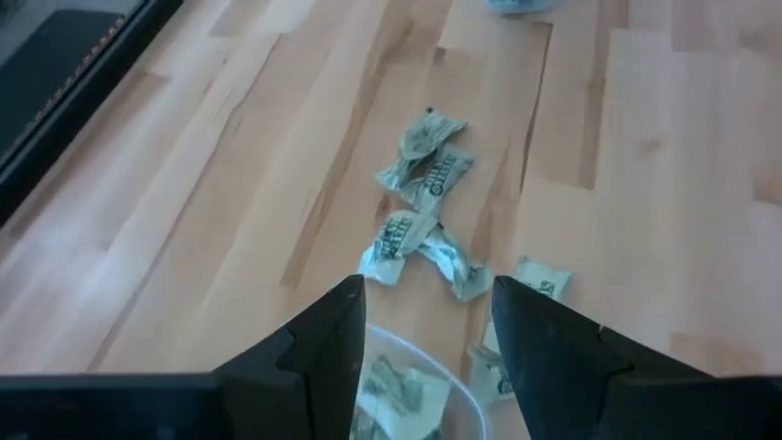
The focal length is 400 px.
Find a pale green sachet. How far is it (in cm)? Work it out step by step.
Position in the image: (406, 227)
Edges: (373, 278), (416, 213)
Apparent size = √((416 − 373)² + (278 − 213)²) = 78 px
Physical size ≈ 4.8 cm
Distance = focal length × physical size ÷ apparent size = 400 × 4.8 ÷ 78 = 24.6 cm
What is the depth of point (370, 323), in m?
0.228
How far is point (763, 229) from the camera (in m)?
0.224
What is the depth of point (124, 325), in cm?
24.6
